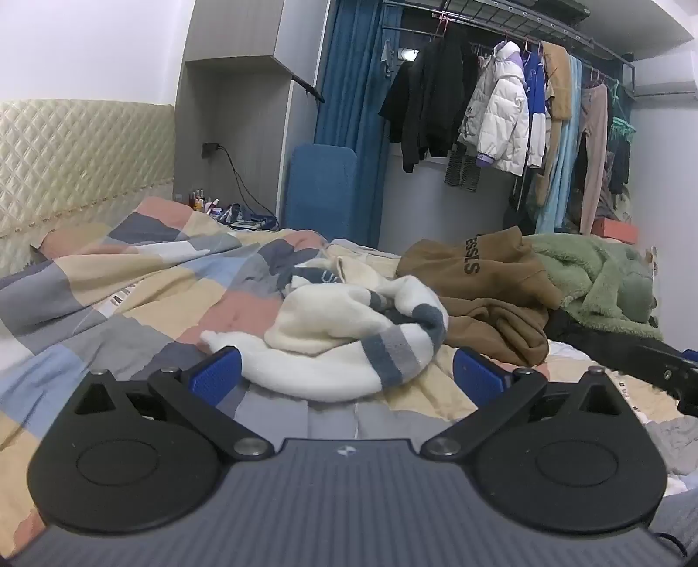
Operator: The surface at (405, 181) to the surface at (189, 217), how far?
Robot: 200.8 centimeters
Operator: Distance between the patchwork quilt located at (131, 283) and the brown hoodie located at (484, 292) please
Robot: 87.4 centimeters
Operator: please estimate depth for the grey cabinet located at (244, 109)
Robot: 169.1 centimeters
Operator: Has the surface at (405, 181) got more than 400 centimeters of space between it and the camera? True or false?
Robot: False
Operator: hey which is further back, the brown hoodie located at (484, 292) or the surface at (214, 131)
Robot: The surface at (214, 131)
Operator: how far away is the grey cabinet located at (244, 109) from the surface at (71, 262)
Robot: 151.7 centimeters
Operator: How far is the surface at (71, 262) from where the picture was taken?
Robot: 50.5 centimeters
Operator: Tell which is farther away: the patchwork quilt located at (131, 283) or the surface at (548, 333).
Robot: The surface at (548, 333)
